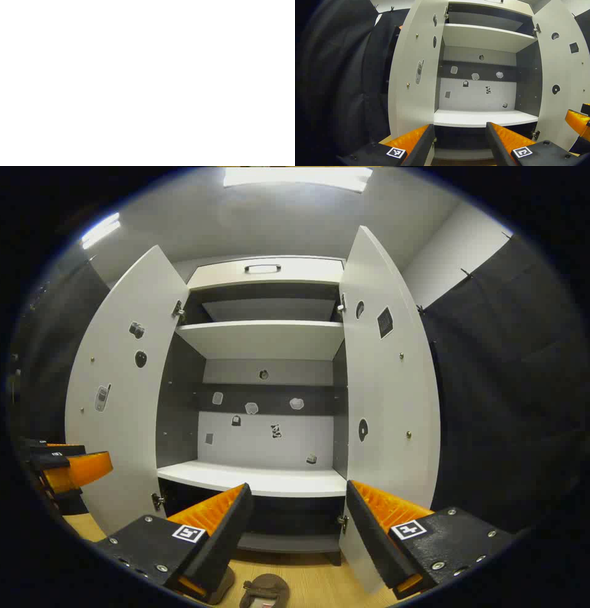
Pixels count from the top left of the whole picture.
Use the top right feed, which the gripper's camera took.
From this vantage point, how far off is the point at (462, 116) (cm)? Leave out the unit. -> 50.0
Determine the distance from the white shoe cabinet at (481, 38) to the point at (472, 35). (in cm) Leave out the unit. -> 6.2
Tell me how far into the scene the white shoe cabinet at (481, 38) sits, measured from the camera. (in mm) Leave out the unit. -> 548
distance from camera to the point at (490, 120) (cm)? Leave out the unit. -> 41.9
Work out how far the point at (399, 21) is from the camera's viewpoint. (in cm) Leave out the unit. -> 99.8
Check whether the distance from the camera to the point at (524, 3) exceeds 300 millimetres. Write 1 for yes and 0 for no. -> 1
